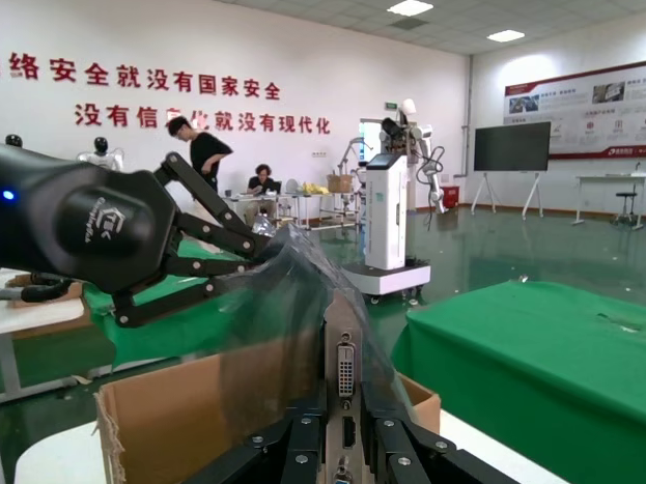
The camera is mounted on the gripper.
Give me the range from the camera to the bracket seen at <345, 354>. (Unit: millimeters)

146 millimeters

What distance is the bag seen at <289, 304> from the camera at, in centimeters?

17.3 centimeters

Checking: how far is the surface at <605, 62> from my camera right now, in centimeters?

582.9 centimeters

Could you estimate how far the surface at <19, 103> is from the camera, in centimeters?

448.7 centimeters

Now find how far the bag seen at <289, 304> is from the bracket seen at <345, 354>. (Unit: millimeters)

38 millimeters

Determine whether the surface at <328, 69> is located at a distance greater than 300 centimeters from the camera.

yes

